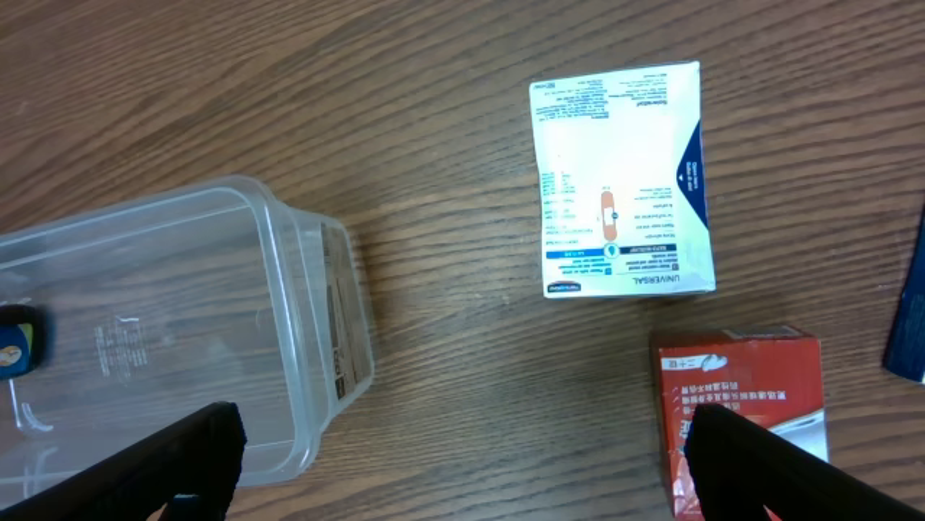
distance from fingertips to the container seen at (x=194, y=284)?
Around 293 mm
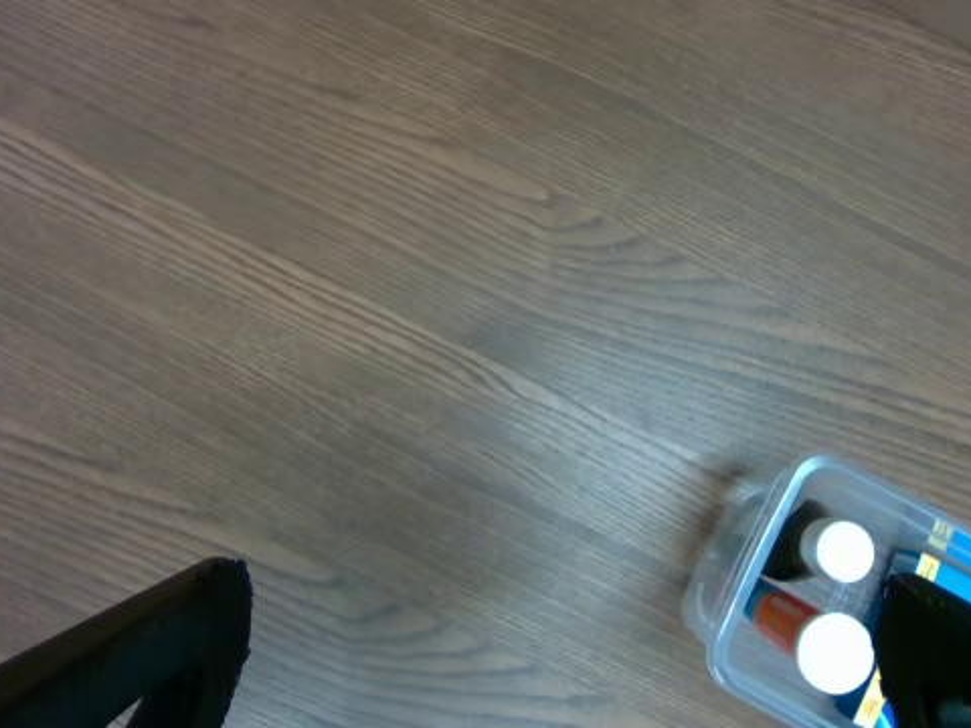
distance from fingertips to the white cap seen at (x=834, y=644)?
Around 247 mm
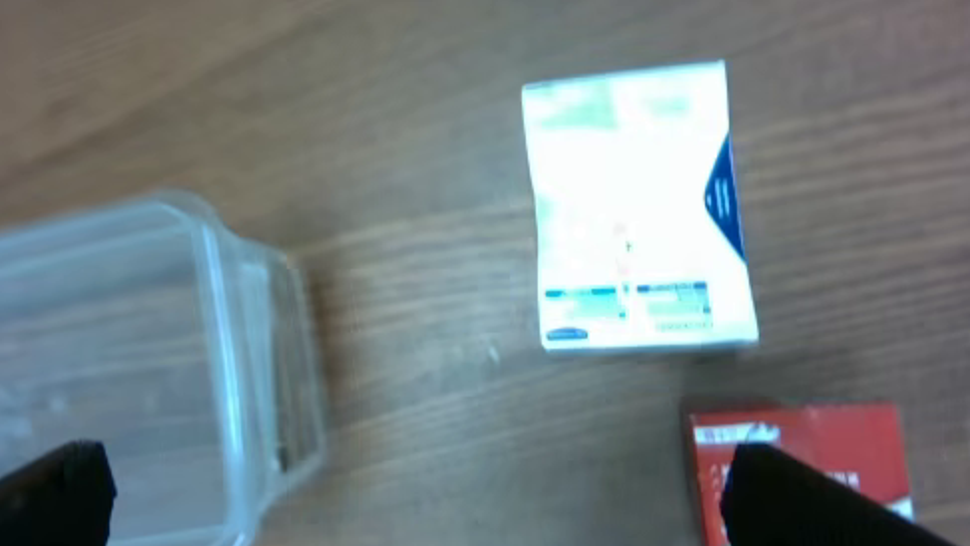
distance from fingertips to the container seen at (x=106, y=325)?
Around 305 mm
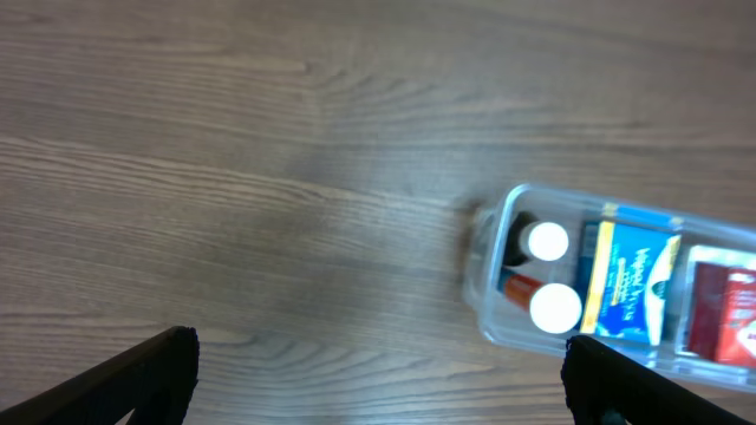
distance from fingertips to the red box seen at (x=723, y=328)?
Around 388 mm
